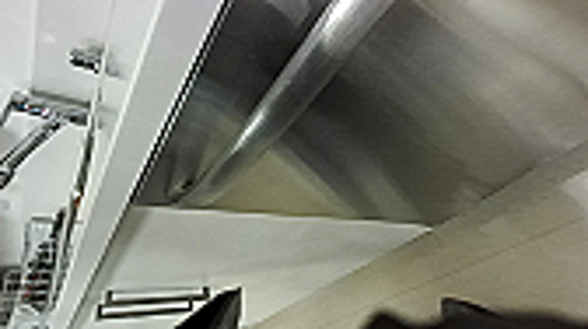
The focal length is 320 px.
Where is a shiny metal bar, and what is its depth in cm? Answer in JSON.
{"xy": [348, 19], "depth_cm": 19.0}
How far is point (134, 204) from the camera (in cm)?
39.7
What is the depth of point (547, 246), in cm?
70.1
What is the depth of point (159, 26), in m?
0.22
